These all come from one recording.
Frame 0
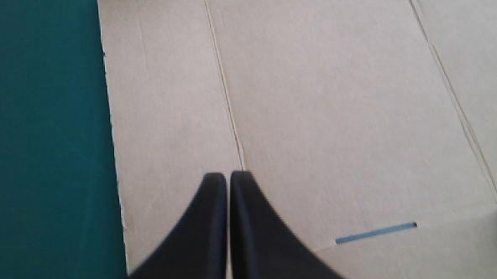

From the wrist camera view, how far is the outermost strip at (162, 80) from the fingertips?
24.6cm.
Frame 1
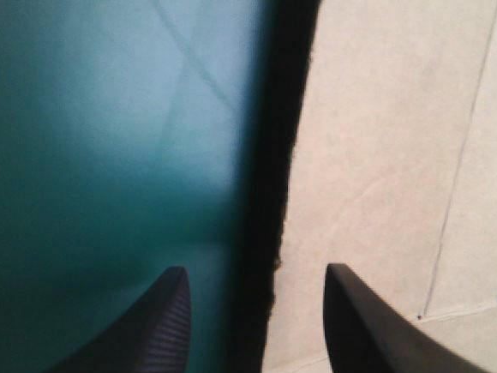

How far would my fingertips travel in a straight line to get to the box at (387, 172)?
8.1cm.
